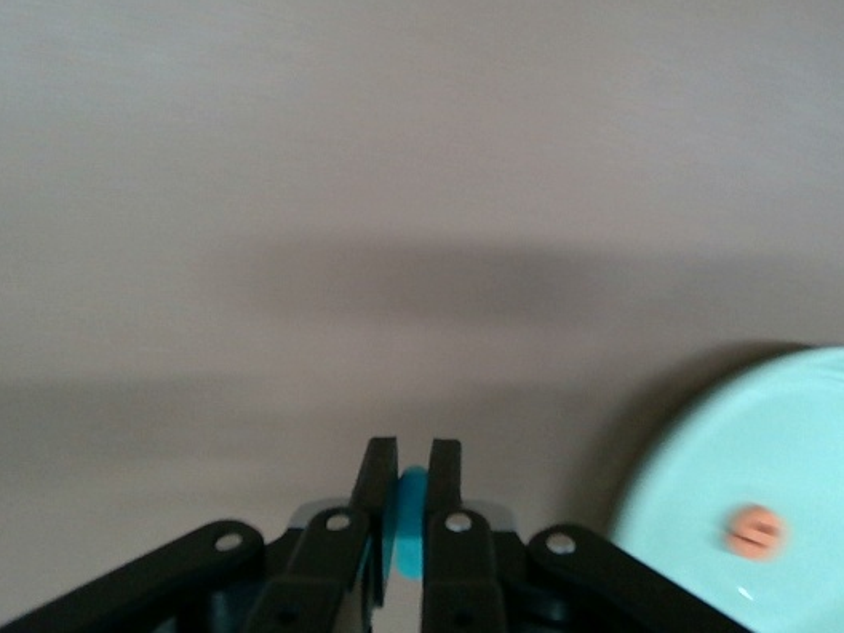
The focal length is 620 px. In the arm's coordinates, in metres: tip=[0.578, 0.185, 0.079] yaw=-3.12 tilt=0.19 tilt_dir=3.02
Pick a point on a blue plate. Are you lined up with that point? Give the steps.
Blue plate: pixel (843, 440)
Spot straight below the gripper: (387, 371)
Gap right in the picture ~ 0.217 m
Gap up in the picture ~ -0.053 m
Picture right, in the arm's axes = (cos(yaw), sin(yaw)) = (cos(-3.12), sin(-3.12)) = (-1.000, -0.022)
Picture up, in the arm's axes = (-sin(yaw), cos(yaw)) = (0.022, -1.000)
Move = gap right * picture right + gap up * picture up = 0.217 * (-1.000, -0.022) + (-0.053) * (0.022, -1.000) = (-0.218, 0.048) m
New position = tip + move = (0.578, 0.185) + (-0.218, 0.048) = (0.360, 0.233) m
Length of the move = sqrt((-0.218)**2 + 0.048**2) = 0.223 m
Lined up (within 0.02 m)? 0.223 >= 0.02, so no
